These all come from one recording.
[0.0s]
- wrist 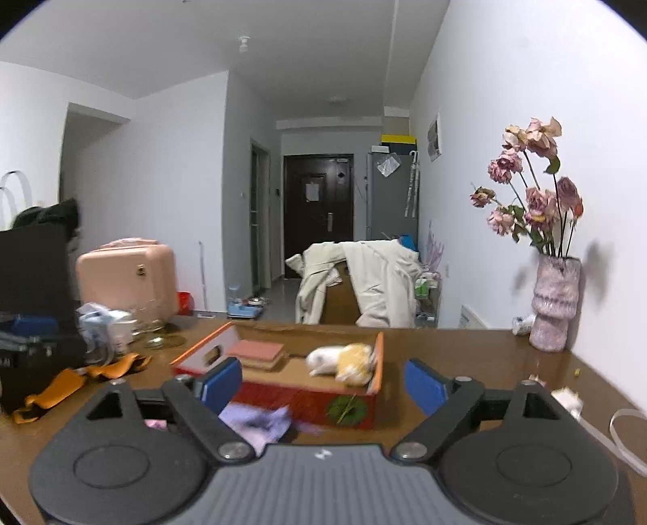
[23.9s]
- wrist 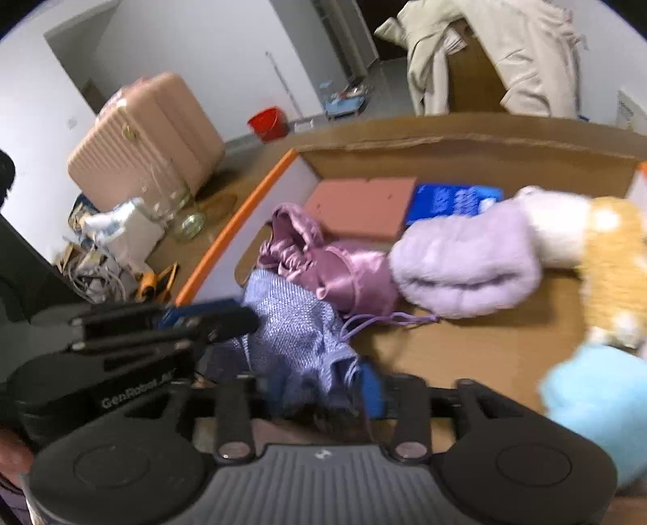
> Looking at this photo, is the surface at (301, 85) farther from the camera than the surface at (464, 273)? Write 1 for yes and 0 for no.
1
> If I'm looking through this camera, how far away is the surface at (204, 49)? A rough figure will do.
1.9m.
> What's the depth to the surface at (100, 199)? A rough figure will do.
0.5m.
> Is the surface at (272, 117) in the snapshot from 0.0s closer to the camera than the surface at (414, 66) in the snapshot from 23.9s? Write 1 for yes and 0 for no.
0
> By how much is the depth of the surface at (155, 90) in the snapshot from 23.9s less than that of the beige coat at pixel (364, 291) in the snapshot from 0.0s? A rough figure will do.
0.9m.
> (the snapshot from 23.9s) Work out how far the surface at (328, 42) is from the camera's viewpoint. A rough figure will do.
2.3m.
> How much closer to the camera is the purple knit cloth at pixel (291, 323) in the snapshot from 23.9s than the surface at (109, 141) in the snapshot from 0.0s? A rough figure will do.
2.6m.
